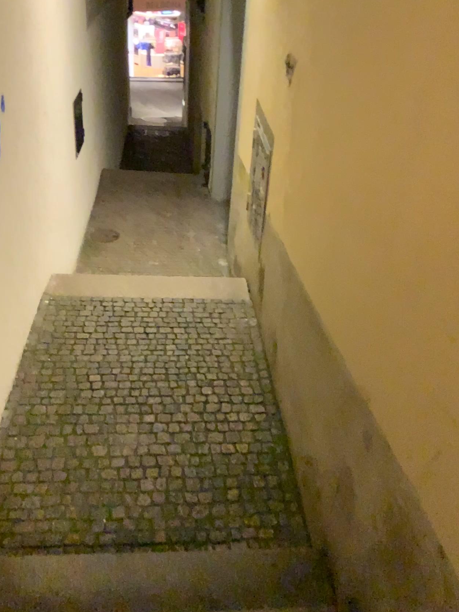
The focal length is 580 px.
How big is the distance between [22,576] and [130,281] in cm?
247

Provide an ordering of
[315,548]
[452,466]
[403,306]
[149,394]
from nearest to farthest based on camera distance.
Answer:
[452,466]
[403,306]
[315,548]
[149,394]

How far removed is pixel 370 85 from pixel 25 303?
2.19m

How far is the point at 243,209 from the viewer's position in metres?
4.31

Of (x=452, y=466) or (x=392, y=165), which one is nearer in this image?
(x=452, y=466)

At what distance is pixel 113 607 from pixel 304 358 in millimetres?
1149

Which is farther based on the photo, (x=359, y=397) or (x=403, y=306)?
(x=359, y=397)

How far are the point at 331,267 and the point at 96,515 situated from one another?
134 cm

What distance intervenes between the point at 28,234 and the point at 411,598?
269 centimetres

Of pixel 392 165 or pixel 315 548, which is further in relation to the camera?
pixel 315 548

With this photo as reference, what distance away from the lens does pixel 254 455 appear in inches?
106

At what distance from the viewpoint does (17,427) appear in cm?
271

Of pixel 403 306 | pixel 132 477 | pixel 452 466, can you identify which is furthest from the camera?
pixel 132 477

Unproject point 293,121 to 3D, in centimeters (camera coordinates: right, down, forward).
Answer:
(29, -86, 271)

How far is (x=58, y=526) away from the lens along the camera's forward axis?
2.24m

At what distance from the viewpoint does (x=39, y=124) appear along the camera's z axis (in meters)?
3.51

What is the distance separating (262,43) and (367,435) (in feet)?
9.96

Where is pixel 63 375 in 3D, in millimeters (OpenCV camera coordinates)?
(-883, 369, 3107)

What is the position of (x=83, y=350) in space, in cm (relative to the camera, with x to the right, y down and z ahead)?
(-84, 25, 333)

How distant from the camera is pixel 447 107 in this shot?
3.94 feet

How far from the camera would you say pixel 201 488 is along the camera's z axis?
2489 millimetres

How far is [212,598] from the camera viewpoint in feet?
6.07

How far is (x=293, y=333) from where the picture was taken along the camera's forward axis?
8.60ft
